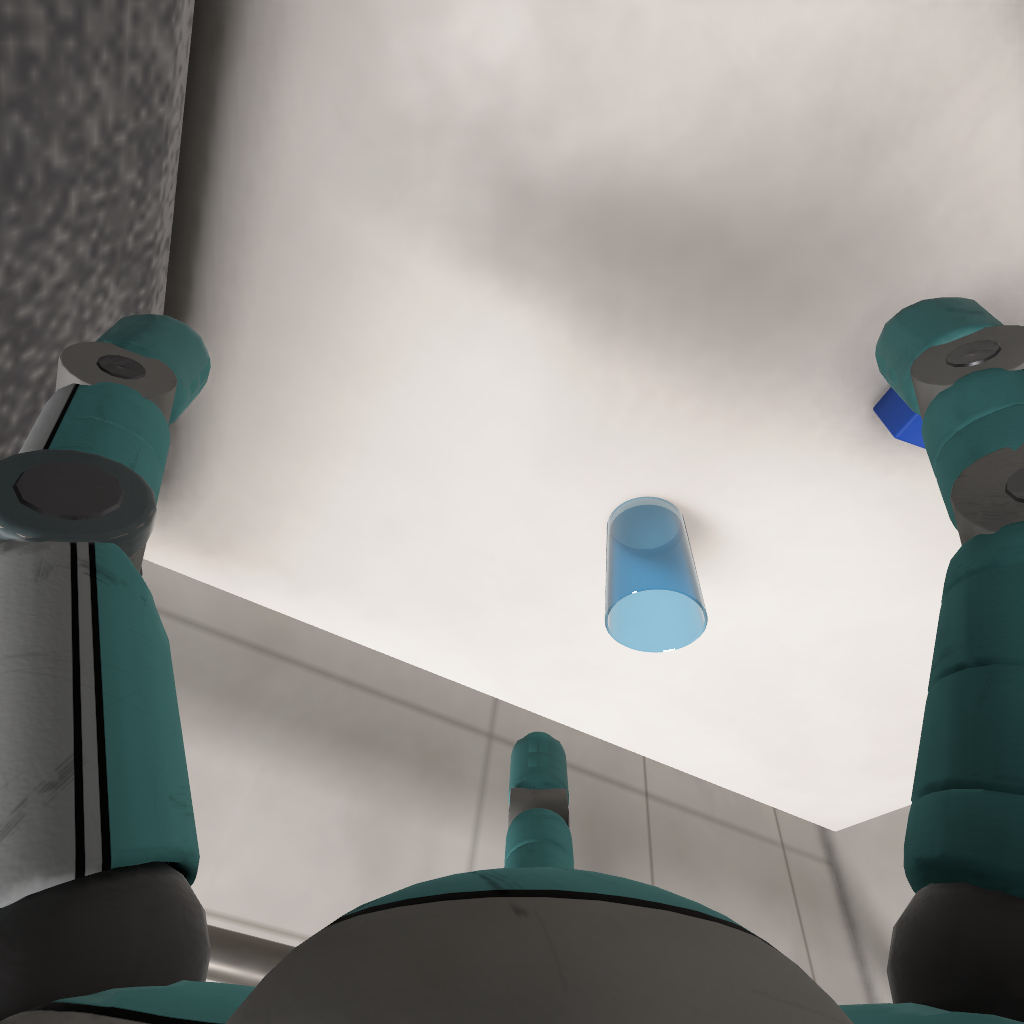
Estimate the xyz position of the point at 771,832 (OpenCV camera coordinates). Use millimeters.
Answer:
(791, 977, 1698)

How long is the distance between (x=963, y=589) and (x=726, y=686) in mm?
524

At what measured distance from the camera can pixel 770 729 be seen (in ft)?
1.930

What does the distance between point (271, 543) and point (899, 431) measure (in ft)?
1.550

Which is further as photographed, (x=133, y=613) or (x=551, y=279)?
(x=551, y=279)

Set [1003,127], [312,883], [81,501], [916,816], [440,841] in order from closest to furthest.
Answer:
[916,816]
[81,501]
[1003,127]
[312,883]
[440,841]

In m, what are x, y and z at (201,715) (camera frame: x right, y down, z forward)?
(-0.652, 0.428, 1.170)

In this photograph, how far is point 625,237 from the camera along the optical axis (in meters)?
0.302

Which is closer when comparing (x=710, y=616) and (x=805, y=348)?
(x=805, y=348)

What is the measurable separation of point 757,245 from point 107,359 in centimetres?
30.3

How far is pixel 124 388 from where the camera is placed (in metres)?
0.107

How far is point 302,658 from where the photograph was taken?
135.5cm

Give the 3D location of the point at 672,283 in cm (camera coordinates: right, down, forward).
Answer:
(9.1, -12.9, 31.4)

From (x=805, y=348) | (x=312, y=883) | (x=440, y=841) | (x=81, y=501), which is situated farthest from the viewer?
(x=440, y=841)

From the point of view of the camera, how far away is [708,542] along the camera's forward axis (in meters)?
0.433

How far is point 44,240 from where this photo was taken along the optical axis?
0.677ft

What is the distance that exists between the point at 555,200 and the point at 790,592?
350 millimetres

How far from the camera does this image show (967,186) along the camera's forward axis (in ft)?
0.888

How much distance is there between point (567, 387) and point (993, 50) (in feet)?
0.791

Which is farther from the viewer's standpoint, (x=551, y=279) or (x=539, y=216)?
(x=551, y=279)

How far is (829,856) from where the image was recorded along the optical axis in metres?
1.746

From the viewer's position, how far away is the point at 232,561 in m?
0.512

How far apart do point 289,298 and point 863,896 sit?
2118mm
